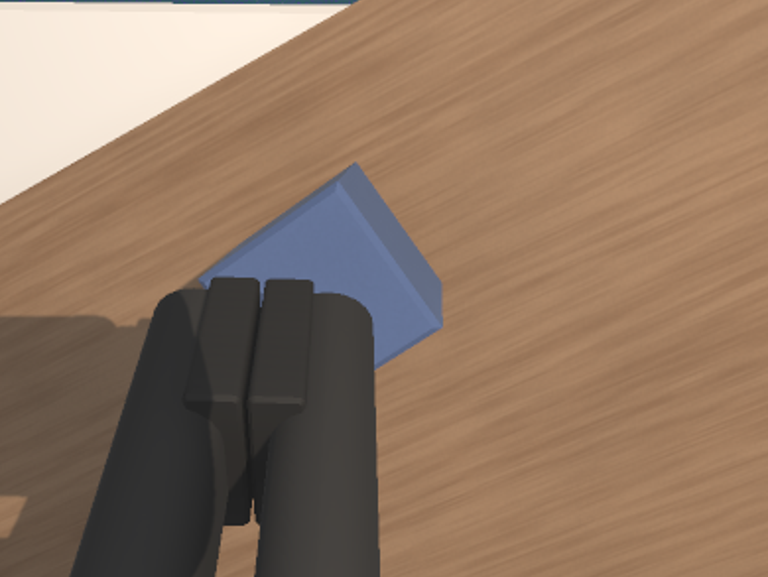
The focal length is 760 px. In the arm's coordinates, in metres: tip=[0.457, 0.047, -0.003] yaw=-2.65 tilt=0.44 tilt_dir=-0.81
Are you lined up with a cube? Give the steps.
Cube: pixel (347, 260)
Spot straight below the gripper: (300, 288)
Gap right in the image: about 0.009 m
Gap up in the image: about 0.006 m
Image right, in the arm's axes = (cos(yaw), sin(yaw)) = (cos(-2.65), sin(-2.65)) = (-0.882, -0.472)
Image up, in the arm's axes = (-sin(yaw), cos(yaw)) = (0.472, -0.882)
Move = gap right * image right + gap up * image up = 0.009 * (-0.882, -0.472) + 0.006 * (0.472, -0.882) = (-0.005, -0.010) m
Goal = tip + move = (0.457, 0.047) + (-0.005, -0.010) = (0.452, 0.037) m
Distance to move = sqrt((-0.005)^2 + (-0.010)^2) = 0.011 m
Lined up (within 0.02 m)? 0.011 < 0.02, so yes
